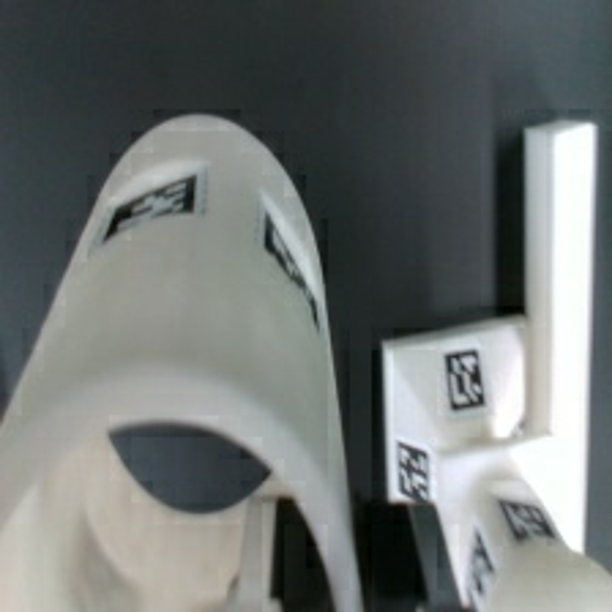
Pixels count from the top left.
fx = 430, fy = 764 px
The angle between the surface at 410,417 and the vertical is 59°.
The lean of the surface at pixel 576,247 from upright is 86°.
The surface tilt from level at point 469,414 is 40°.
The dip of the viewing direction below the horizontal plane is 74°.
